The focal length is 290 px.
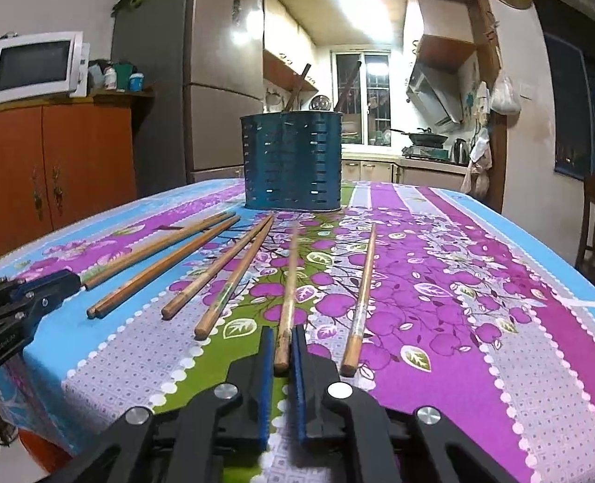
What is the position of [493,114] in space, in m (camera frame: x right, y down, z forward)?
(1.058, -0.710, 1.160)

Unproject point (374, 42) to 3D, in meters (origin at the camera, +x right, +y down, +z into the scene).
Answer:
(0.988, -2.539, 2.880)

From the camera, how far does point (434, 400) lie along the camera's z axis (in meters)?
0.091

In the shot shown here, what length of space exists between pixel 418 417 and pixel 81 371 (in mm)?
143

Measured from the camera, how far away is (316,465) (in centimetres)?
6.9

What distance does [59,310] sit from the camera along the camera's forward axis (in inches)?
5.78

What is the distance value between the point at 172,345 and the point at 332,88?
3.860 metres

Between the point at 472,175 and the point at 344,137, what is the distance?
2.467 m

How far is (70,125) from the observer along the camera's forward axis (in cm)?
67.4

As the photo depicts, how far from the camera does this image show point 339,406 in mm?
69

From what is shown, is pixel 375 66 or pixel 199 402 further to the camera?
pixel 375 66

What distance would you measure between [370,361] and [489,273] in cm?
15.9

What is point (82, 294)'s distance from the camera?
0.171 metres

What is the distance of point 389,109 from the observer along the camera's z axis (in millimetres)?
3338

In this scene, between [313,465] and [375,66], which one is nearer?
[313,465]

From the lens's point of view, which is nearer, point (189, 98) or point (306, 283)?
point (306, 283)

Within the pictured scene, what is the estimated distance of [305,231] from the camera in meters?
0.307

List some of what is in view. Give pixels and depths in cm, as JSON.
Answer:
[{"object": "pale chopstick", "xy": [289, 296], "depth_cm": 16.9}, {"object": "lit kitchen doorway", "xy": [370, 77], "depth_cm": 324.4}, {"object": "lone chopstick", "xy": [361, 296], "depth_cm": 16.6}]
